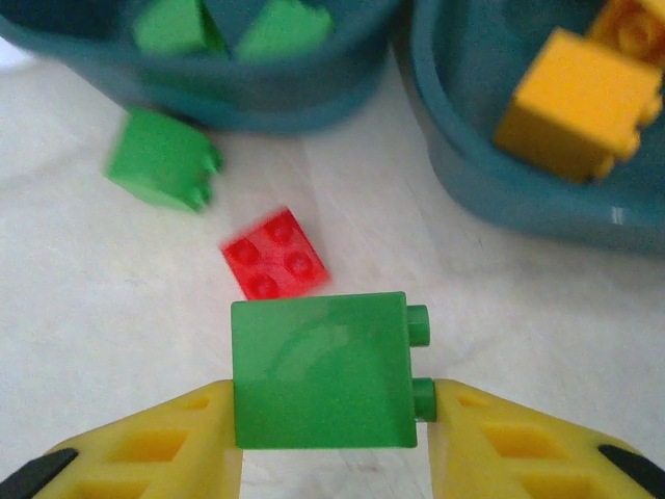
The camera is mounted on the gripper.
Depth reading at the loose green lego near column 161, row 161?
16.5 centimetres
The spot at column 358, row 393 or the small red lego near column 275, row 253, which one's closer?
the spot at column 358, row 393
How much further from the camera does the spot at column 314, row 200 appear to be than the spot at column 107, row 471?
12.2 centimetres
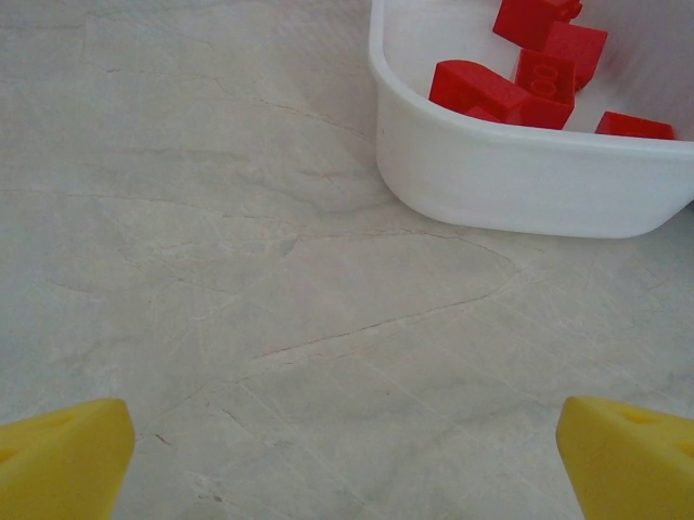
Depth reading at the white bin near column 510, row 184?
16.2 centimetres
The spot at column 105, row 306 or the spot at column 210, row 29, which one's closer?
the spot at column 105, row 306
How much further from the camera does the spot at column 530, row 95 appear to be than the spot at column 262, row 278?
2.8 centimetres
